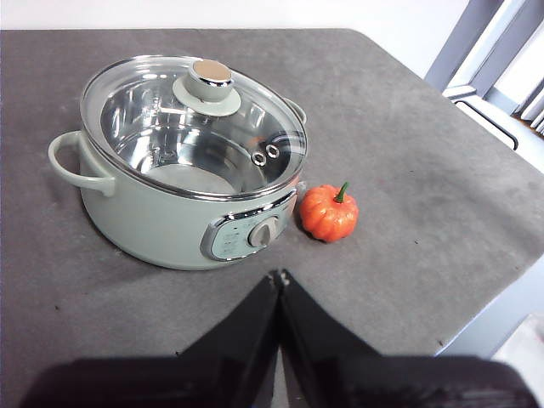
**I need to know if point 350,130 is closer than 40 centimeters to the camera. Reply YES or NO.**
NO.

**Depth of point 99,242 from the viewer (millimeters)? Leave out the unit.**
439

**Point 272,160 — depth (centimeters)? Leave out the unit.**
47.4

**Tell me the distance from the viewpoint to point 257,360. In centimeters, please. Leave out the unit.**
8.7

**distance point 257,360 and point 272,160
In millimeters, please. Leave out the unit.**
398

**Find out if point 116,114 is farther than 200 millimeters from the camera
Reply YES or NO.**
YES.

